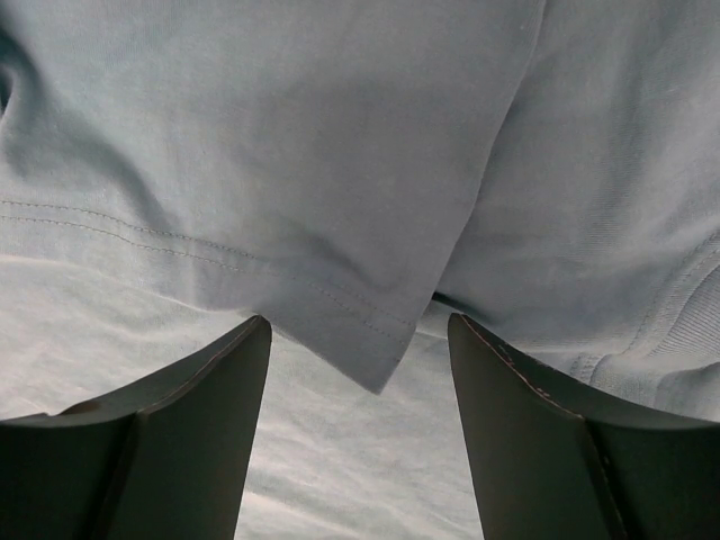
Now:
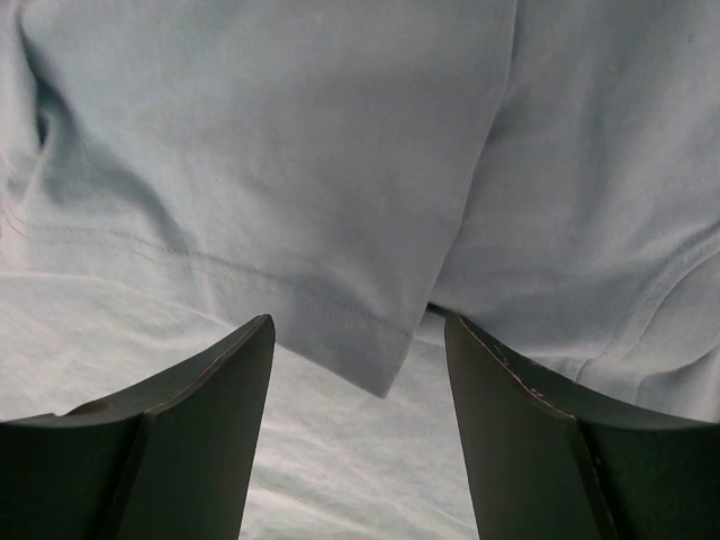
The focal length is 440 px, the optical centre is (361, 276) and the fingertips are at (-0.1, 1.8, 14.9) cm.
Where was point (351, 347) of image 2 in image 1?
[349, 336]
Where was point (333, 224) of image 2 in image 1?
[334, 204]
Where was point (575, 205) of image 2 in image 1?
[601, 186]
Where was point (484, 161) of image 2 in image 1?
[503, 136]
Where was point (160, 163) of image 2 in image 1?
[141, 133]
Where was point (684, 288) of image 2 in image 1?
[715, 280]
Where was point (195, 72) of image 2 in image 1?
[182, 29]
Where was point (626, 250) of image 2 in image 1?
[654, 238]
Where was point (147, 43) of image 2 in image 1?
out of view
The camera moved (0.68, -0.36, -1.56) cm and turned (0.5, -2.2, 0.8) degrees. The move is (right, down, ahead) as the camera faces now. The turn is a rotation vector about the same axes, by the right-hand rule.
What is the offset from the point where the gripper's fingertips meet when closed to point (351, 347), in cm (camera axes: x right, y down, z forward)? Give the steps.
Same point in image 1: (349, 336)
Lens distortion: small
With the camera's turn undone = (349, 336) rotated by (-0.5, 2.2, -0.8) degrees = (367, 340)
Parallax in x = 367 − 351 = 16 px
Pixels from centre = 367 − 361 = 6 px
Depth = (focal length × move right − pixels from centre × move ahead) / parallax = (440 × 0.68 − 6 × (-1.56)) / 16 = (299.2 − (-9.36)) / 16 = 308.56 / 16 = 19.3 cm
Right of the camera = (x − centre x) × depth / focal length = (351 − 361) × 19.3 / 440 = -0.4 cm
Down from the camera = (y − centre y) × depth / focal length = (347 − 276) × 19.3 / 440 = 3.1 cm
Offset = (right, down, depth) − fingertips = (-0.4, 3.1, 19.3) − (-0.1, 1.8, 14.9) = (-0.3, 1.3, 4.4) cm
Is that point where the fingertips would close? no
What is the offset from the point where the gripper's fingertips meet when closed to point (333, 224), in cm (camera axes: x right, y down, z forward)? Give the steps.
Same point in image 1: (334, 204)
Lens distortion: small
With the camera's turn undone = (334, 204) rotated by (-0.5, 2.2, -0.8) degrees = (350, 208)
Parallax in x = 350 − 333 = 17 px
Pixels from centre = 350 − 361 = -11 px
Depth = (focal length × move right − pixels from centre × move ahead) / parallax = (440 × 0.68 − (-11) × (-1.56)) / 17 = (299.2 − 17.16) / 17 = 282.04 / 17 = 16.6 cm
Right of the camera = (x − centre x) × depth / focal length = (333 − 361) × 16.6 / 440 = -1.1 cm
Down from the camera = (y − centre y) × depth / focal length = (224 − 276) × 16.6 / 440 = -2.0 cm
Offset = (right, down, depth) − fingertips = (-1.1, -2.0, 16.6) − (-0.1, 1.8, 14.9) = (-1.0, -3.8, 1.7) cm
Is that point where the fingertips would close? no
